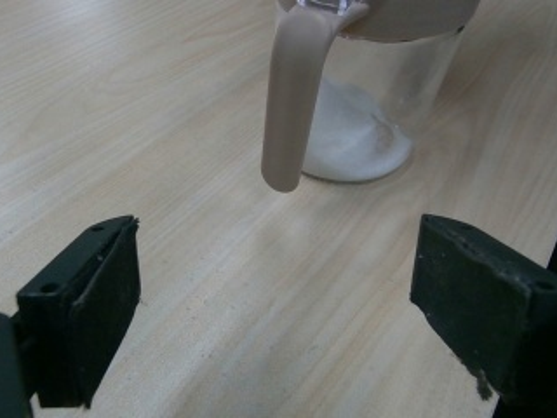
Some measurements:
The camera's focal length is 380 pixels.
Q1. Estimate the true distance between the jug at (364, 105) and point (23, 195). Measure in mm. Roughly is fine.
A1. 170 millimetres or so.

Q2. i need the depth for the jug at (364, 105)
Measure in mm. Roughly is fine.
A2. 168 millimetres, roughly.

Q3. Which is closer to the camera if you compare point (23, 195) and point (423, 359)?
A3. Point (423, 359) is closer.

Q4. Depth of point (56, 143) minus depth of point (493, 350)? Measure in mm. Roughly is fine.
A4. by 131 millimetres

